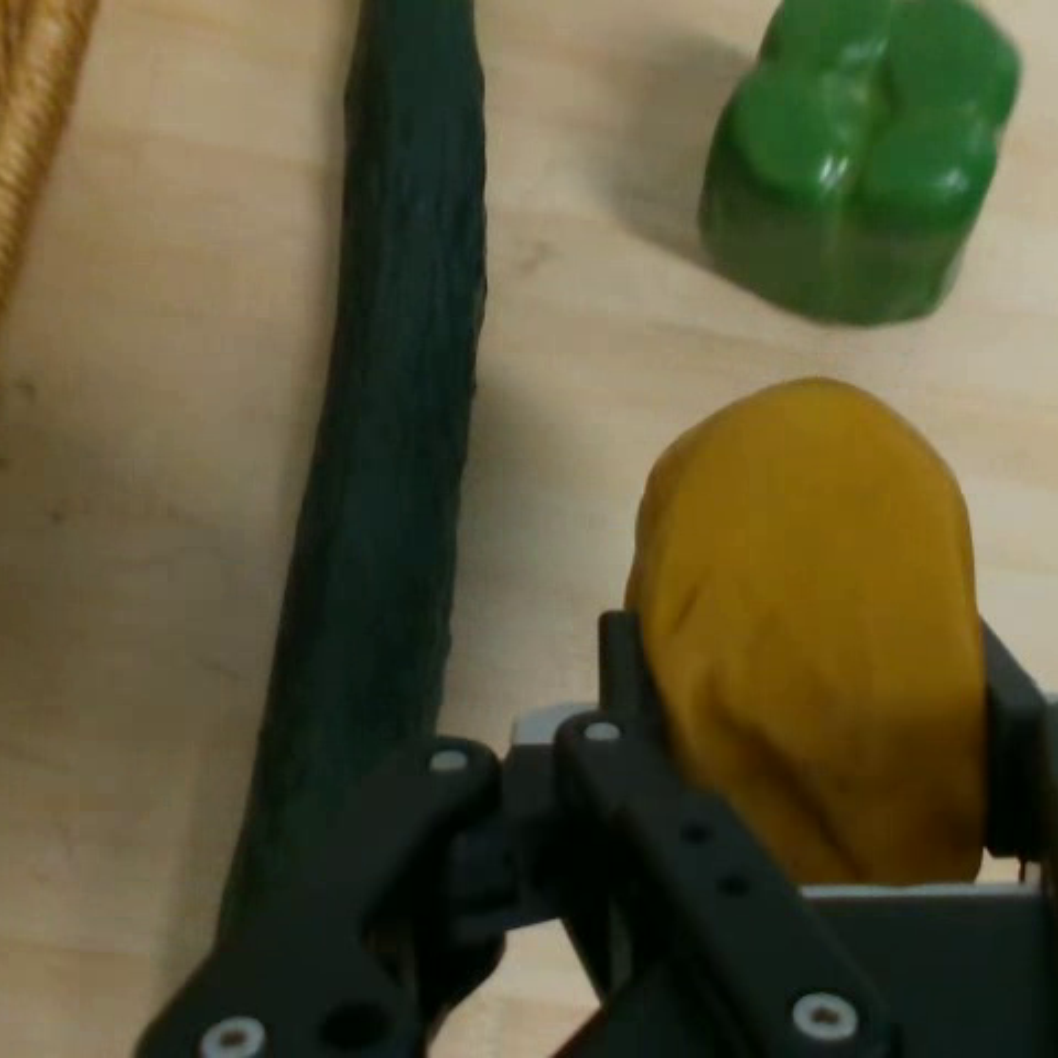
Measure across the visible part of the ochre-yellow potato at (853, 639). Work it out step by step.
Real size ~ 4.2 cm
Endpoints: (664, 712), (975, 593)
Size in the image = sqrt((975 - 664)**2 + (712 - 593)**2) = 333 px
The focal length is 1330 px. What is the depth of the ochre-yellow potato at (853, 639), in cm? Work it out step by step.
Distance from the camera = focal length * real size / size in the image = 1330 * 4.2 / 333 = 16.8 cm
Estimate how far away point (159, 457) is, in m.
0.320
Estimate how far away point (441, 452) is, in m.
0.304
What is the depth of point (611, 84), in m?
0.356
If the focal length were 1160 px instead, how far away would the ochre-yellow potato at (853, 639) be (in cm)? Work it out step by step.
Distance from the camera = focal length * real size / size in the image = 1160 * 4.2 / 333 = 14.6 cm
